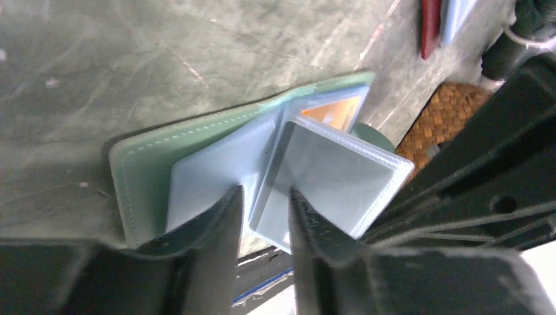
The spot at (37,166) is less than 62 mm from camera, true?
no
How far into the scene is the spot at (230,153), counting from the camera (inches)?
The range from the camera to the spot at (230,153) is 5.0 in.
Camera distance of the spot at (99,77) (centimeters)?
The range from the camera to the spot at (99,77) is 7.5 cm.
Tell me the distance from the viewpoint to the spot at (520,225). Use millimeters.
Measured from the camera, the spot at (520,225) is 137 mm away.
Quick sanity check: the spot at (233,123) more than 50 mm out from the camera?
yes
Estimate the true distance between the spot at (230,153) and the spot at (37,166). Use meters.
The spot at (37,166) lies at a distance from the spot at (230,153) of about 0.067 m.
